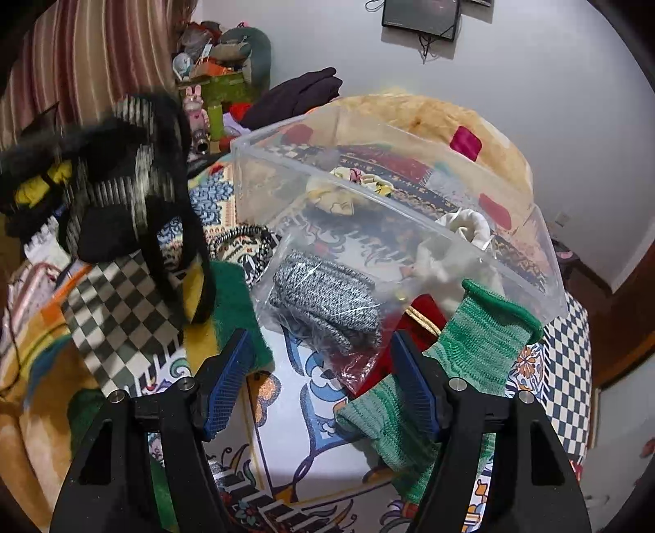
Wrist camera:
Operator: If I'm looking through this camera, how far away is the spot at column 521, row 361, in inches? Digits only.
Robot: 6.1
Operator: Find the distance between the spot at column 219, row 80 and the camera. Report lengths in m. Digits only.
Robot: 1.118
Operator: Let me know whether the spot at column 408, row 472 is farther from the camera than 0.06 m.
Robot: Yes.
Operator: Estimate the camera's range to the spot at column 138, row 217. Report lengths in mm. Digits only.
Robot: 83
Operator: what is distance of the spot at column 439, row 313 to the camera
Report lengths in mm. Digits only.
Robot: 142
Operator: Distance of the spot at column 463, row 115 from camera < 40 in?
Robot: Yes.
